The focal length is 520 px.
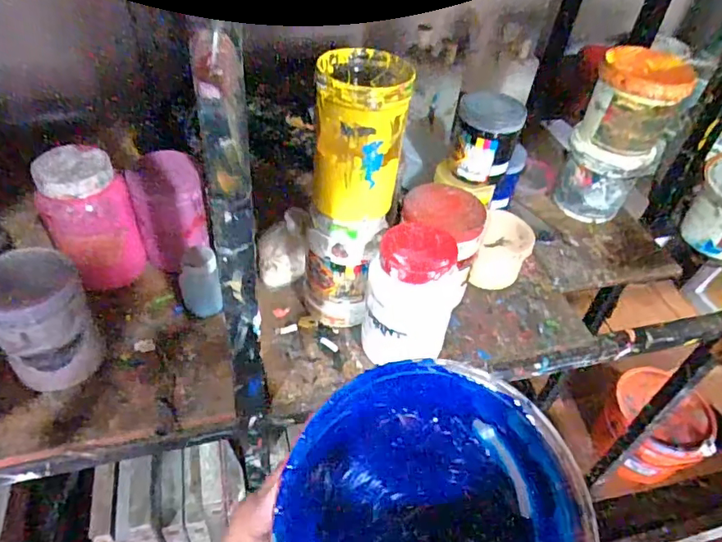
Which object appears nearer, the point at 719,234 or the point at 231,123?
the point at 231,123

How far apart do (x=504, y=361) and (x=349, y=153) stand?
0.334m

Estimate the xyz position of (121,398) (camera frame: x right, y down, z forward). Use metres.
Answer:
(-0.261, 0.139, 0.570)

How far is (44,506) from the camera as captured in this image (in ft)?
2.014

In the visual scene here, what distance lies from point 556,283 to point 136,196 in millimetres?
580

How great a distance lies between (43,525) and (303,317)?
38.4cm

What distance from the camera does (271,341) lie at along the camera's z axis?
641 millimetres

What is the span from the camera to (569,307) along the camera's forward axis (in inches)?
28.87

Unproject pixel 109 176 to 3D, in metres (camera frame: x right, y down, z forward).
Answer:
(-0.289, -0.109, 0.603)

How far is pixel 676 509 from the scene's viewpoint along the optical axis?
3.966 ft

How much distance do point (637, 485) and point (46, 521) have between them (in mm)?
1170

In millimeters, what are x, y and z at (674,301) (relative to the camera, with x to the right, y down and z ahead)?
(995, 98, 1666)

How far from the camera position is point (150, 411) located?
56.1cm

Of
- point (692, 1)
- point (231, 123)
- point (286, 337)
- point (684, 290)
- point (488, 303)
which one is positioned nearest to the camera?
point (231, 123)

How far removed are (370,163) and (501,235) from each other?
0.890 feet

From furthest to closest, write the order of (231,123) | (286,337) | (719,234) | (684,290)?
(684,290) → (719,234) → (286,337) → (231,123)

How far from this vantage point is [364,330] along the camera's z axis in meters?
0.638

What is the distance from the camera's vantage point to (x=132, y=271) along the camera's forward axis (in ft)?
2.245

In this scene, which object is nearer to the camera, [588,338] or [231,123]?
[231,123]

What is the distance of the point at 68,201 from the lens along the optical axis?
580 mm

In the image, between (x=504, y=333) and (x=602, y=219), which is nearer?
(x=504, y=333)

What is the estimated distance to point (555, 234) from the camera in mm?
829

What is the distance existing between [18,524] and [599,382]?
1.272 meters
